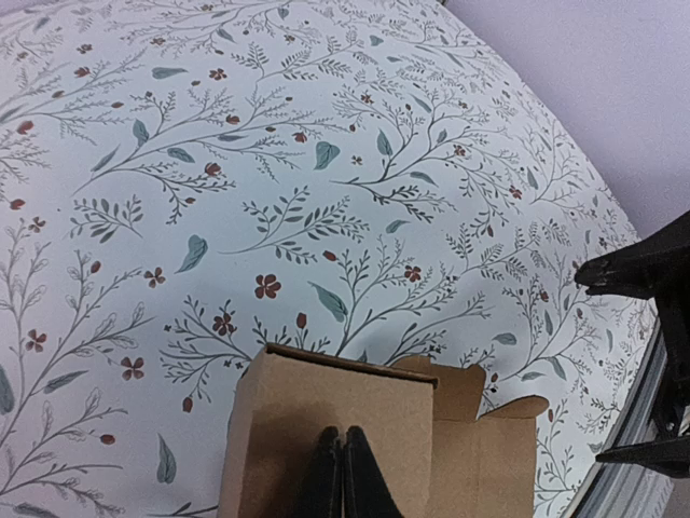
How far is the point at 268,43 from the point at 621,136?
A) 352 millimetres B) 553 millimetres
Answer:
B)
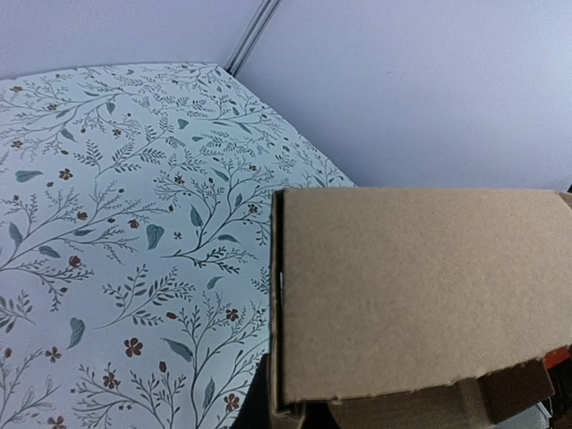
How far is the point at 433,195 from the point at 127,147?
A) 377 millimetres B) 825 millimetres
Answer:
A)
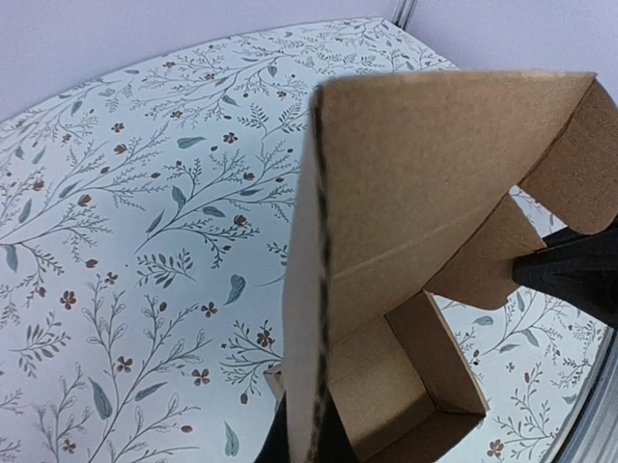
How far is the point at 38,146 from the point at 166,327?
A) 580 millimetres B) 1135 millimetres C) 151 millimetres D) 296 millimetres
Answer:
D)
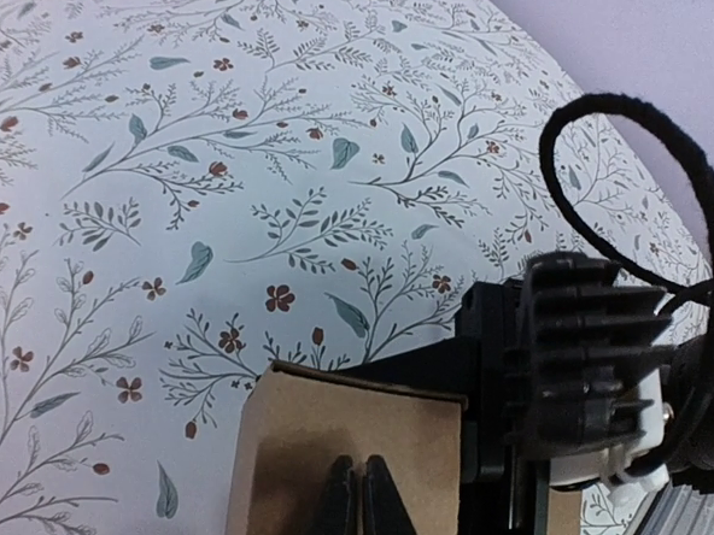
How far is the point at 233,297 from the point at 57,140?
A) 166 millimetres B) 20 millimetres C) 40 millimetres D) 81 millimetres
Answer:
A)
